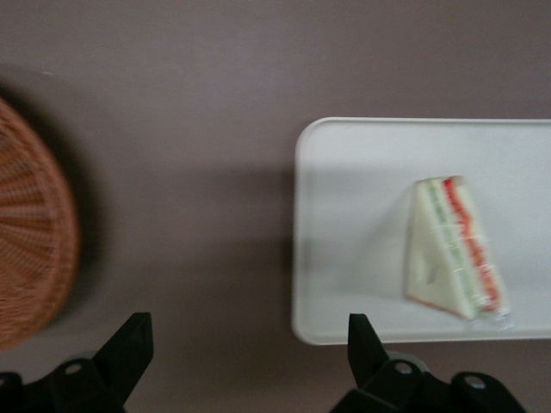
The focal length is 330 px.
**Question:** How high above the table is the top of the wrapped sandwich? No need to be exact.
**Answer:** 12 centimetres.

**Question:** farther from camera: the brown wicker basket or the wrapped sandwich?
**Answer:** The brown wicker basket.

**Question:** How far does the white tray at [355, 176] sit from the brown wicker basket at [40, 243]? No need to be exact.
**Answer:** 34 centimetres.

